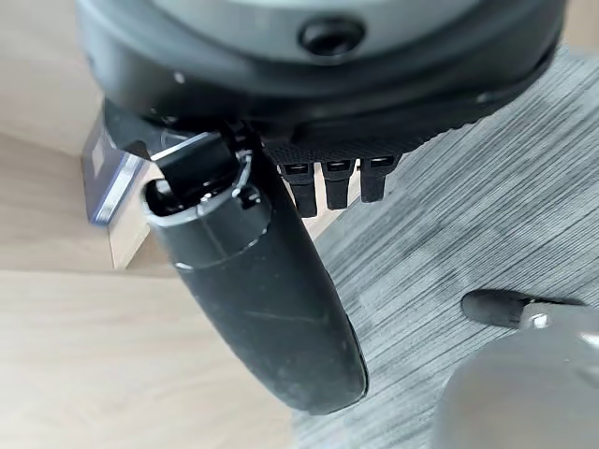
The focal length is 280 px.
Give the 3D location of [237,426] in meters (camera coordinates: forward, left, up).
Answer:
(0.607, 0.128, -0.409)

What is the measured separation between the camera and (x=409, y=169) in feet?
2.160

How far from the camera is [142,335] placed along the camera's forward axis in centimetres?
54.0

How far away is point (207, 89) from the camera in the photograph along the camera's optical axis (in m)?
0.047

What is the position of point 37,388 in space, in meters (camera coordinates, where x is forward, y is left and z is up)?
(0.408, 0.376, -0.224)

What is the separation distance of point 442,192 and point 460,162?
0.069 meters

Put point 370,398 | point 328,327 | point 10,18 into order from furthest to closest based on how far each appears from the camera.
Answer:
1. point 370,398
2. point 10,18
3. point 328,327

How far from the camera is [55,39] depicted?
509mm

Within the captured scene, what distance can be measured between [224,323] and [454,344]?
62.8cm

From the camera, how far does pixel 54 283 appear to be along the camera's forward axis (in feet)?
1.553

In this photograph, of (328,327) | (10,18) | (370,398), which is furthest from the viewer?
(370,398)

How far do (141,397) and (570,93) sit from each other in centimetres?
93.0

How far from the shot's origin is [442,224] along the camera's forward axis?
0.602 metres

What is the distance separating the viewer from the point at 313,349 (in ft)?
0.223

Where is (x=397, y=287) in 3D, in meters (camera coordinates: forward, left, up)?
(0.645, -0.227, -0.122)

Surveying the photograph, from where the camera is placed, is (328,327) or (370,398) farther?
(370,398)

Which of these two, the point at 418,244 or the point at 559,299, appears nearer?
the point at 559,299

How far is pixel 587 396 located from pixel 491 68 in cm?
26.5

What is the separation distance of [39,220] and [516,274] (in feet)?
2.858

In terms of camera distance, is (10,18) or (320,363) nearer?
(320,363)

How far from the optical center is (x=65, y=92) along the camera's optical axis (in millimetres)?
576

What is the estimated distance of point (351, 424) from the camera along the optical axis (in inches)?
26.53

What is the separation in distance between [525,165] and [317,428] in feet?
2.479
